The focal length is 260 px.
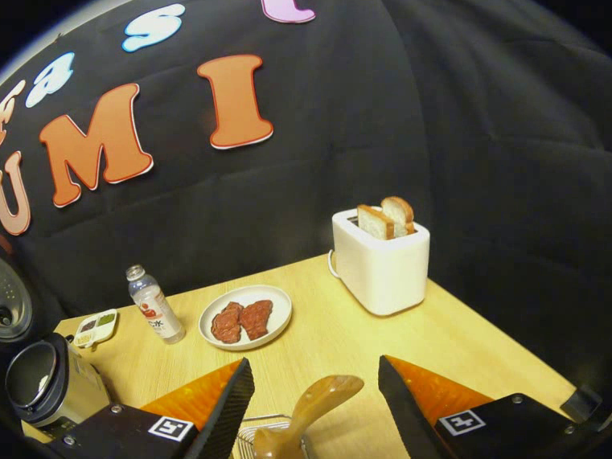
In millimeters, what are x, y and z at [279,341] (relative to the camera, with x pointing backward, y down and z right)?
(-421, 228, -49)

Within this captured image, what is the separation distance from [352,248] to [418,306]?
180 mm

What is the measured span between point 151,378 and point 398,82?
1.086 m

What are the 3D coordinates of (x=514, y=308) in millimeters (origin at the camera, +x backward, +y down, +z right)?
(-546, 252, 632)

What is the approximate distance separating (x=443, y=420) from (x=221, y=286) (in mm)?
683

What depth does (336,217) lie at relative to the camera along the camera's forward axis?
0.521 m

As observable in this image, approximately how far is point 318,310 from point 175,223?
0.460 metres

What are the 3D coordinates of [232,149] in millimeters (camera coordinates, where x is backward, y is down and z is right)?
(-622, -242, -192)

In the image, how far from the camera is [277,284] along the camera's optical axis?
627 mm

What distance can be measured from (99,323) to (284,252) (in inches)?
25.06

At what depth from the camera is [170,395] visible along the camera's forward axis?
0.264 feet

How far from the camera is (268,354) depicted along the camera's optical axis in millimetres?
391

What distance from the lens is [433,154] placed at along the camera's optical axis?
72.6 cm

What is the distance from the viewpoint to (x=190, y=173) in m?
0.610

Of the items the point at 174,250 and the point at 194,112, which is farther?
the point at 174,250

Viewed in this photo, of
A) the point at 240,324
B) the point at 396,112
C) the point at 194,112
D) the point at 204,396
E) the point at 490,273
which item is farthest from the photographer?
the point at 396,112

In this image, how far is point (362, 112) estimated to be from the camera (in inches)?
26.47

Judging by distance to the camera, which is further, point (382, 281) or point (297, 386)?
point (382, 281)

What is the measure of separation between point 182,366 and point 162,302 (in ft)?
0.492

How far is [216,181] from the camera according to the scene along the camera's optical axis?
2.097 feet

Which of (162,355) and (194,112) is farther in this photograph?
(194,112)

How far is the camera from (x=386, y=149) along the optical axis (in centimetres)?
73.0

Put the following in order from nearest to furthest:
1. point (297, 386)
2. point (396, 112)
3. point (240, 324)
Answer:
point (297, 386) < point (240, 324) < point (396, 112)
